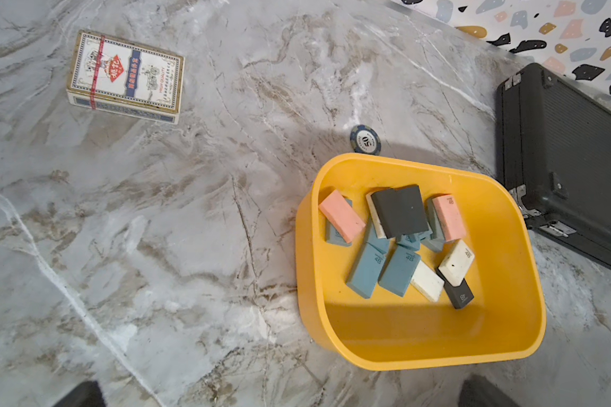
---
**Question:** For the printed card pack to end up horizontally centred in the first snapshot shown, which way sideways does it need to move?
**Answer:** Right.

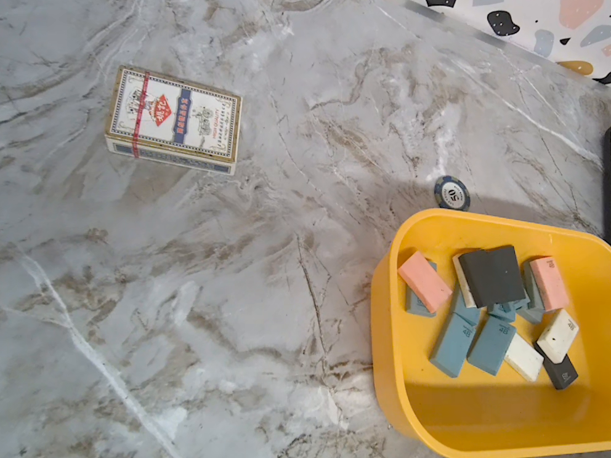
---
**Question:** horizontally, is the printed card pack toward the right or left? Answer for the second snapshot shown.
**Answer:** Left.

